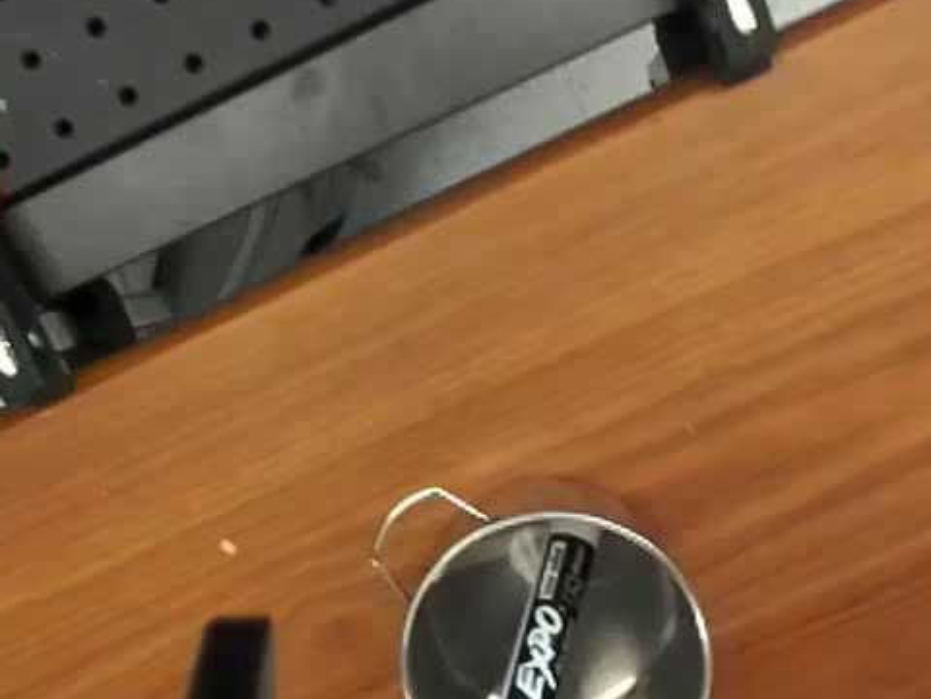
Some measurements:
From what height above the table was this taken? 49.1 centimetres
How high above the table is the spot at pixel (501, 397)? 0.0 centimetres
